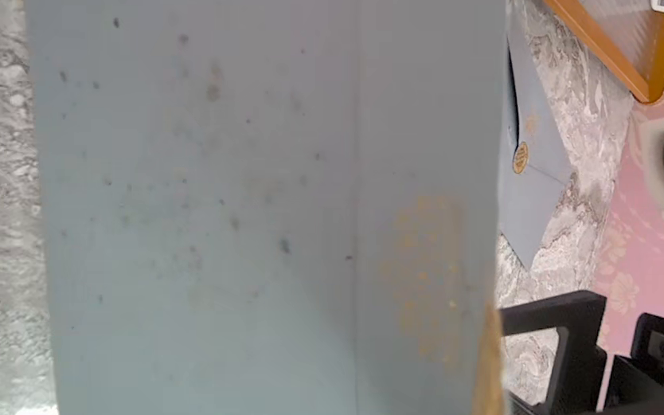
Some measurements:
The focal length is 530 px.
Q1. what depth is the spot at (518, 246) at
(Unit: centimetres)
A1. about 45.2 cm

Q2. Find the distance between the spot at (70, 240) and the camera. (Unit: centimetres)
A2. about 17.9 cm

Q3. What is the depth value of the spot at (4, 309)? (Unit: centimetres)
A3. about 19.5 cm

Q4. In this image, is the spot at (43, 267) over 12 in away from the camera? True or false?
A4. false

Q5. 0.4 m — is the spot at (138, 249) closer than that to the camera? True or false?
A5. true

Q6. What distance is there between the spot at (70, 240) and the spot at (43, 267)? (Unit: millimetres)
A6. about 26 mm

